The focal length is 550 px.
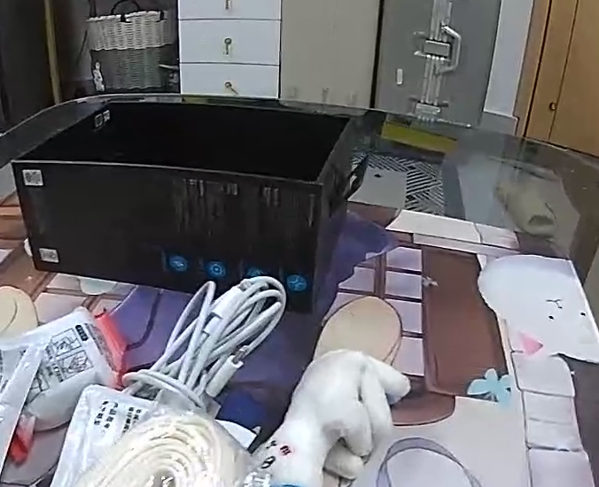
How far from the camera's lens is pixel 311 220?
25.5 cm

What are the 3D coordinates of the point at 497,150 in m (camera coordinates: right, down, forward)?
(0.214, -0.110, 0.570)

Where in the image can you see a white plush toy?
(346, 406)

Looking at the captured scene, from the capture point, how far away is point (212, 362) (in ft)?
0.671

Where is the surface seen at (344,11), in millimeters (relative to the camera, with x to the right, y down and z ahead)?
(136, -732, 1587)

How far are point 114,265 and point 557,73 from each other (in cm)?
213.2

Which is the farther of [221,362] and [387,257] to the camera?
[387,257]

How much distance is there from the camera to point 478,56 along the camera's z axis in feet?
5.045

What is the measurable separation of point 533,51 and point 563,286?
1948 millimetres

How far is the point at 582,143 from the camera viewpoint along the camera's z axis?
2.062m

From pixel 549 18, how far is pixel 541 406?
207.8cm

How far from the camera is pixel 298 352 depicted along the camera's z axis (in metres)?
0.255

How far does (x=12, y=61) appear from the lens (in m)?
1.856

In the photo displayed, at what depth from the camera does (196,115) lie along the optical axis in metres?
0.359

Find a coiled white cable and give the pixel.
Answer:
[230, 327]

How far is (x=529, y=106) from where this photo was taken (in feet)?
6.729

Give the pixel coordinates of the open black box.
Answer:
(195, 212)

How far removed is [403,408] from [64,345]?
0.496 ft

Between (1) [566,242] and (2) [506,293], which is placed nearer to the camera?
(2) [506,293]

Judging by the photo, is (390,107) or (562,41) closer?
(390,107)
